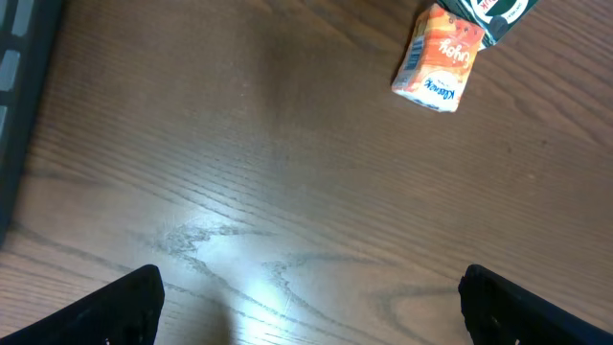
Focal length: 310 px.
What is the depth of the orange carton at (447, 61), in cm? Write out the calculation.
Actual size ≈ 5.3 cm
Edge pixels: (409, 47), (469, 70)
Size in the image = sqrt((469 - 409)^2 + (70 - 47)^2) = 64 px
Distance from the camera = focal length * actual size / size in the image = 310 * 5.3 / 64 = 25.7 cm
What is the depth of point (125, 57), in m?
0.245
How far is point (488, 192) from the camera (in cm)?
31.1
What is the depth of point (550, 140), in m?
0.314
